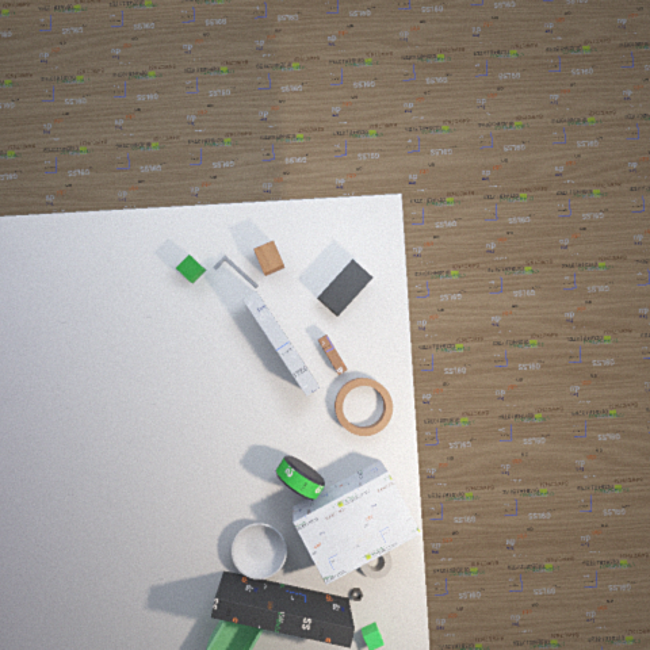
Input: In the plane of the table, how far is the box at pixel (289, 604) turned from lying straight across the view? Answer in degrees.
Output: 12°.
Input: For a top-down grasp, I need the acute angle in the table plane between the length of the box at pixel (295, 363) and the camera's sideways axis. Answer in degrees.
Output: 56°.
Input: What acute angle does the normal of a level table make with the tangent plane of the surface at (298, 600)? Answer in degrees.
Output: 0°.
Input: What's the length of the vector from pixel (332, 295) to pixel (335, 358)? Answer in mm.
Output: 110 millimeters.
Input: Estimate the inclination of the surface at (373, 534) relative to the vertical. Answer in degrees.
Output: 90°.
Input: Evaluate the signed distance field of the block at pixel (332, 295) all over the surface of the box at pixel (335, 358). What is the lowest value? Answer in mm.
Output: 38 millimeters.
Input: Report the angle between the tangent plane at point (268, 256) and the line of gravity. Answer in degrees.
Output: 90°.
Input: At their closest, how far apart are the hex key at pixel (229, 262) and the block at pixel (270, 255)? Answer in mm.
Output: 20 millimeters.
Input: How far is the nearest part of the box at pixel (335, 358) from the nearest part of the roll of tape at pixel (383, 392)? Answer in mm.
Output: 21 millimeters.
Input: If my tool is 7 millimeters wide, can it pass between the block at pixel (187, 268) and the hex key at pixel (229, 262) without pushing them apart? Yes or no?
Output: Yes.
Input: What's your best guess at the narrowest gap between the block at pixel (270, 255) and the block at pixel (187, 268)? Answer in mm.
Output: 95 millimeters.
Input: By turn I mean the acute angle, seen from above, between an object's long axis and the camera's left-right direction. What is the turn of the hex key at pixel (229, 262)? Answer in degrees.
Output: 42°.
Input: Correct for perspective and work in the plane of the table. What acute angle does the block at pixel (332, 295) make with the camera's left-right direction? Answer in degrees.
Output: 48°.
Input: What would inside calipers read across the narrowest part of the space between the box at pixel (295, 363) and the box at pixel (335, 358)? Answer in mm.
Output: 39 millimeters.
